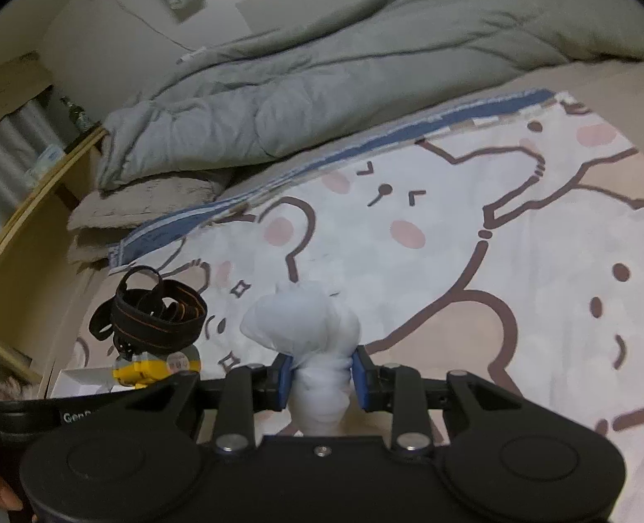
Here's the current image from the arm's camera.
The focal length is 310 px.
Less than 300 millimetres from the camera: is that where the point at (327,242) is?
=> nope
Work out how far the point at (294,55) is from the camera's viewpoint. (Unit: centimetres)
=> Estimated at 61.2 centimetres.
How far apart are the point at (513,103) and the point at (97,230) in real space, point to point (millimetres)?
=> Best guess: 936 millimetres.
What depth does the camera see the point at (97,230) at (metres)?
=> Depth: 0.645 metres.
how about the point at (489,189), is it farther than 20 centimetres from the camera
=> yep
